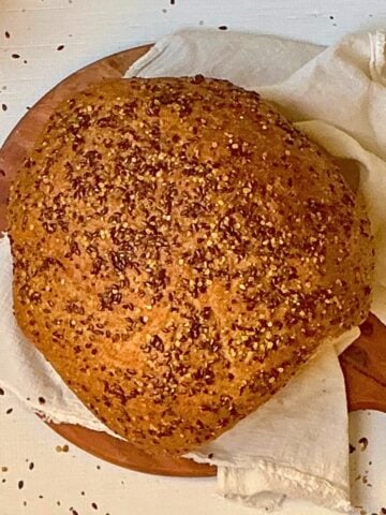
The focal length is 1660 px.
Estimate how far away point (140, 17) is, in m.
1.254
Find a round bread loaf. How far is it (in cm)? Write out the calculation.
Position in the image: (182, 253)
Edges: (115, 83), (243, 414)
Span in pixels = sqrt((243 - 115)^2 + (414 - 83)^2) = 355 px
Real span: about 22.5 cm
Depth = focal length * real span / span in pixels = 1660 * 22.5 / 355 = 105.2 cm
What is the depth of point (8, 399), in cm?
124.1
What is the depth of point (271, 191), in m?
1.044
